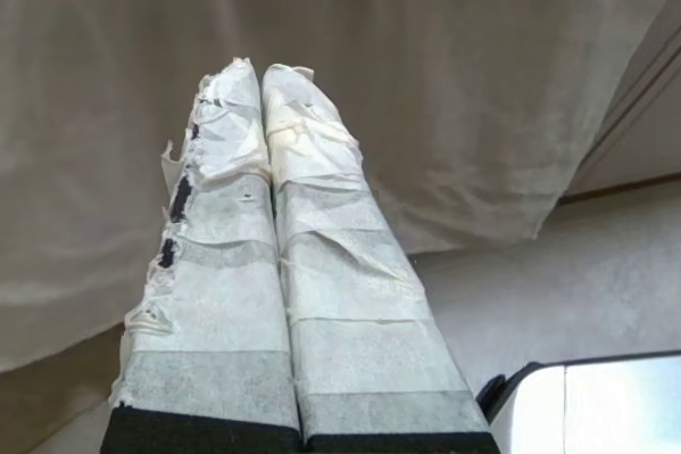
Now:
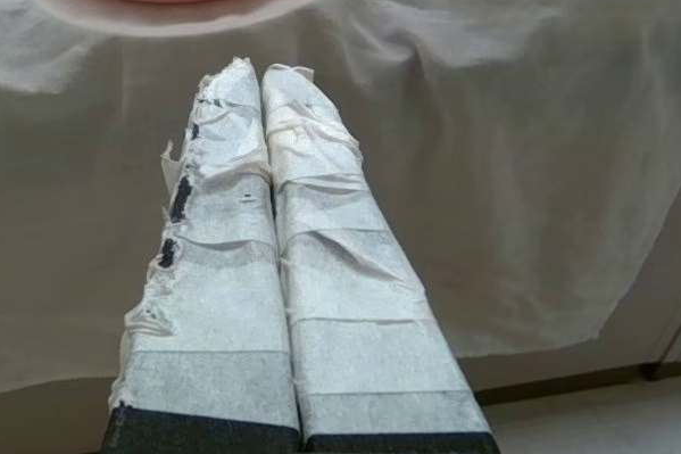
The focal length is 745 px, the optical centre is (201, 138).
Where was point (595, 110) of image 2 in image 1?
out of view
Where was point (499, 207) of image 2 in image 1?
[425, 87]
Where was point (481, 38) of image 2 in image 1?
out of view
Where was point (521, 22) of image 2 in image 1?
out of view
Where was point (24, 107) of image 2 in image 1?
out of view
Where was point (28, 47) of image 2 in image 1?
out of view
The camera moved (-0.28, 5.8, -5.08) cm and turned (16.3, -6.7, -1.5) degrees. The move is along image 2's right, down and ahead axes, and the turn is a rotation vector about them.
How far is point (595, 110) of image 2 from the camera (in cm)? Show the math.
Match in image 1: out of view, so can't triangulate
Estimated depth ≈ 46.9 cm
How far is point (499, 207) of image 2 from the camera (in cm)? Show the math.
Match in image 1: (425, 87)
Lens distortion: small
With the camera's turn undone = (425, 87) rotated by (-16.3, 6.7, 1.5) degrees = (529, 312)
Parallax in y = 312 − 207 = 105 px
Pixels from centre = 312 − 138 = 174 px
Depth = (focal length × move down − pixels from centre × move ahead) / parallax = (745 × 5.8 − 174 × (-5.08)) / 105 = (4321 − (-883.92)) / 105 = 5204.92 / 105 = 49.6 cm
